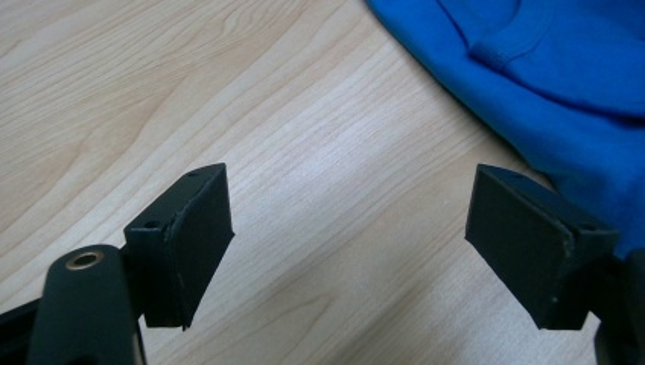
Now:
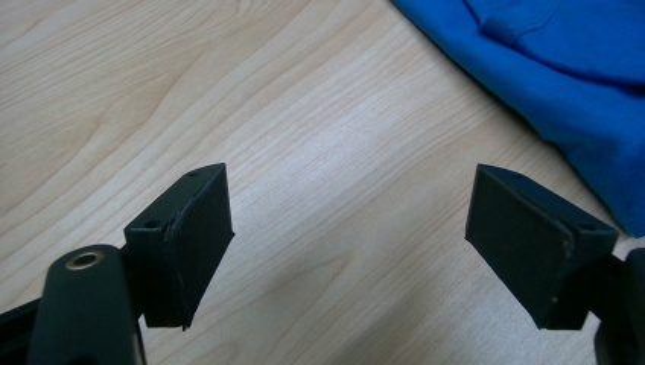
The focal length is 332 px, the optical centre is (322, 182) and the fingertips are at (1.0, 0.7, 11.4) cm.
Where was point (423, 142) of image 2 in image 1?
[411, 170]
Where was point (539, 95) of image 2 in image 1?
[527, 125]
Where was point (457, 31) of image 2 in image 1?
[445, 54]
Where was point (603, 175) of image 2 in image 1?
[593, 209]
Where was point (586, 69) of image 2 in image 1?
[575, 97]
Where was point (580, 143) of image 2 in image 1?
[570, 176]
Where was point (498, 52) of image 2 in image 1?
[486, 78]
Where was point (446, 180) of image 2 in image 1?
[433, 211]
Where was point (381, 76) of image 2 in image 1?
[368, 100]
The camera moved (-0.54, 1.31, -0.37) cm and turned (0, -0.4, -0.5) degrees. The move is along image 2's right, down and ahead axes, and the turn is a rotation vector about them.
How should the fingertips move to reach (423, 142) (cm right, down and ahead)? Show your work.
Same point in image 1: (411, 170)
Lens distortion: small
Corrected for the turn = (411, 170) rotated by (0, 0.4, 0.5) degrees = (414, 171)
Parallax in y = 171 − 142 = 29 px
Pixels from centre = 171 − 182 = -11 px
Depth = (focal length × move down − pixels from centre × move ahead) ÷ parallax = (332 × 1.31 − (-11) × (-0.37)) ÷ 29 = (434.92 − 4.07) ÷ 29 = 430.85 ÷ 29 = 14.9 cm
Right of the camera = (x − centre x) × depth ÷ focal length = (423 − 322) × 14.9 ÷ 332 = 4.5 cm
Down from the camera = (y − centre y) × depth ÷ focal length = (142 − 182) × 14.9 ÷ 332 = -1.8 cm
From the fingertips = (right, down, depth) − fingertips = (4.5, -1.8, 14.9) − (1.0, 0.7, 11.4) = (3.5, -2.5, 3.5) cm
Between the fingers? no
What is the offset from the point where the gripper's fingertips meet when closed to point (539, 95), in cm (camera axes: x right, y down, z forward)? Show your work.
Same point in image 1: (527, 125)
Lens distortion: small
Corrected for the turn = (527, 125) rotated by (0, 0.4, 0.5) degrees = (531, 127)
Parallax in y = 127 − 95 = 32 px
Pixels from centre = 127 − 182 = -55 px
Depth = (focal length × move down − pixels from centre × move ahead) ÷ parallax = (332 × 1.31 − (-55) × (-0.37)) ÷ 32 = (434.92 − 20.35) ÷ 32 = 414.57 ÷ 32 = 13.0 cm
Right of the camera = (x − centre x) × depth ÷ focal length = (539 − 322) × 13.0 ÷ 332 = 8.5 cm
Down from the camera = (y − centre y) × depth ÷ focal length = (95 − 182) × 13.0 ÷ 332 = -3.4 cm
From the fingertips = (right, down, depth) − fingertips = (8.5, -3.4, 13.0) − (1.0, 0.7, 11.4) = (7.5, -4.1, 1.6) cm
Between the fingers? no
